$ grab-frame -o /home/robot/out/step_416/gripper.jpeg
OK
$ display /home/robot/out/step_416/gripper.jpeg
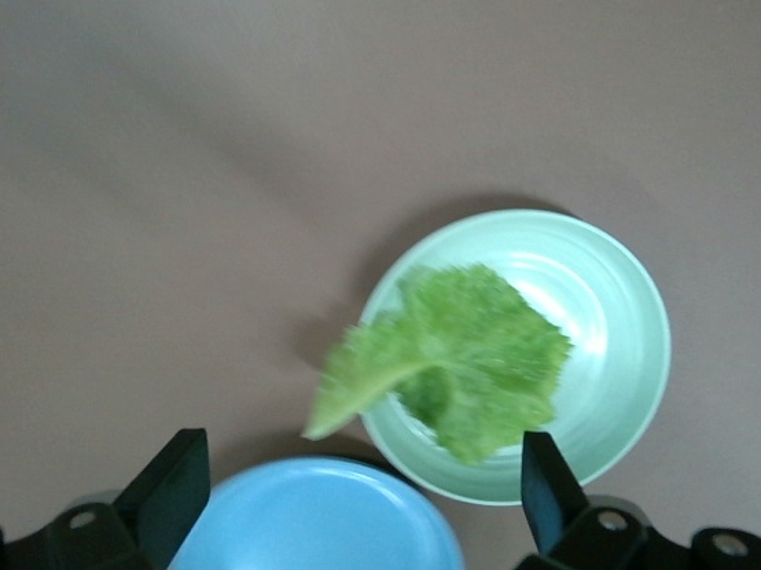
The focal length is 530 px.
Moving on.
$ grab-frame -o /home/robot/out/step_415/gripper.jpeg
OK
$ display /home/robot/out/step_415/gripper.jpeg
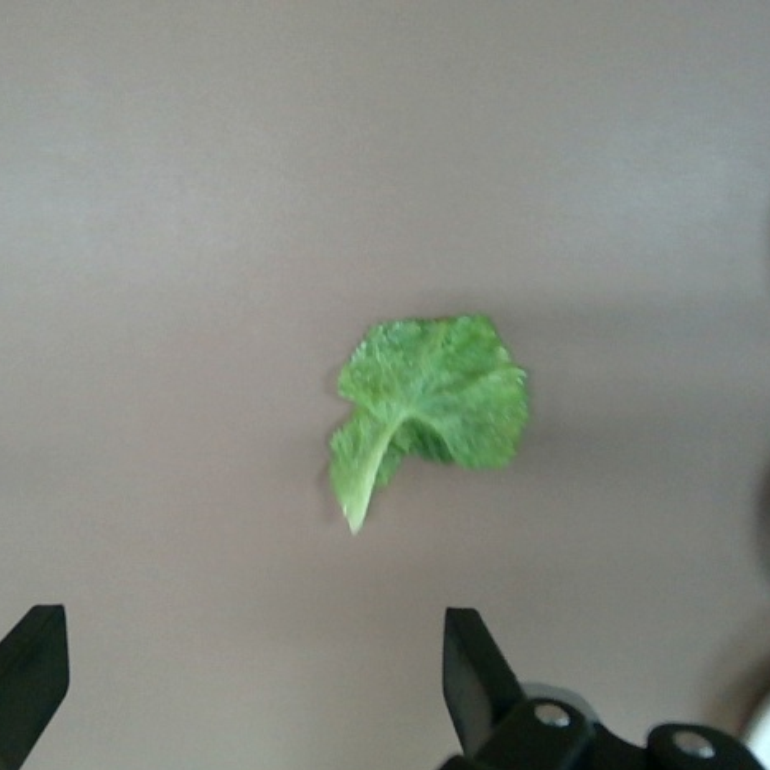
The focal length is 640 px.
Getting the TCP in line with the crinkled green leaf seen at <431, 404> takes ten centimetres to the right and four centimetres up.
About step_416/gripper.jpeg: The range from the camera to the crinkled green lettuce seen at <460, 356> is thirty-four centimetres.
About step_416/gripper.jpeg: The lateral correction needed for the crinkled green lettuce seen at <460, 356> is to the right.
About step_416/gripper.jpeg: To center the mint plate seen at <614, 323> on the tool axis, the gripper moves fifteen centimetres to the right and zero centimetres up.
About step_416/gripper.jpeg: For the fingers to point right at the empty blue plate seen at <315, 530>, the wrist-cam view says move down.
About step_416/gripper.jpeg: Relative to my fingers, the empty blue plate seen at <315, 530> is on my left.
